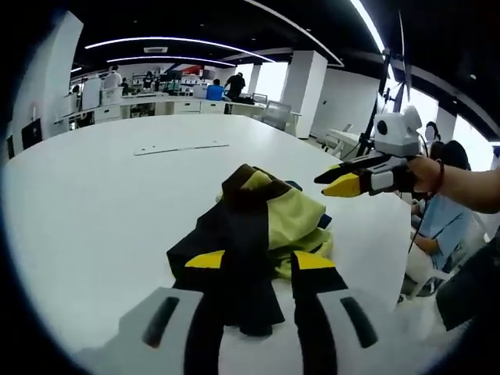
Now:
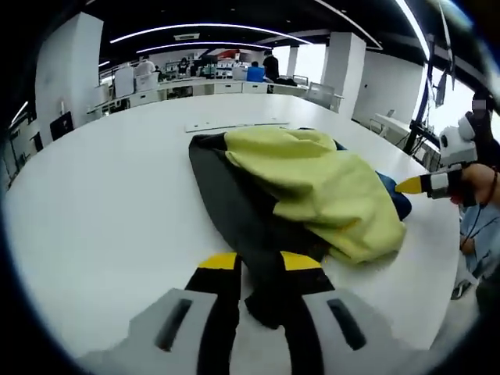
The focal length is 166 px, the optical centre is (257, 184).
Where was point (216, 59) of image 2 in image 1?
[181, 75]
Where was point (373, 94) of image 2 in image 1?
[331, 110]
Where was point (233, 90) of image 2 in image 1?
[192, 108]
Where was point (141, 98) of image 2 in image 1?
[105, 113]
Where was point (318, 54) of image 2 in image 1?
[279, 72]
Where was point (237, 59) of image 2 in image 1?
[201, 76]
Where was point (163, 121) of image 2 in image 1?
[119, 142]
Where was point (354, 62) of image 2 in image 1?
[314, 80]
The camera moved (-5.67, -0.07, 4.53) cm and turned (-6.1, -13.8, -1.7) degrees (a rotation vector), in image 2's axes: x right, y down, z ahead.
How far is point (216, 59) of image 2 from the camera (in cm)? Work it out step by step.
Match in image 1: (181, 75)
Lens distortion: too large to triangulate
Depth by eye ≈ 425.6 cm
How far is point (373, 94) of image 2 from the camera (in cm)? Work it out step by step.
Match in image 1: (331, 110)
Lens distortion: too large to triangulate
Depth by eye ≈ 335.0 cm
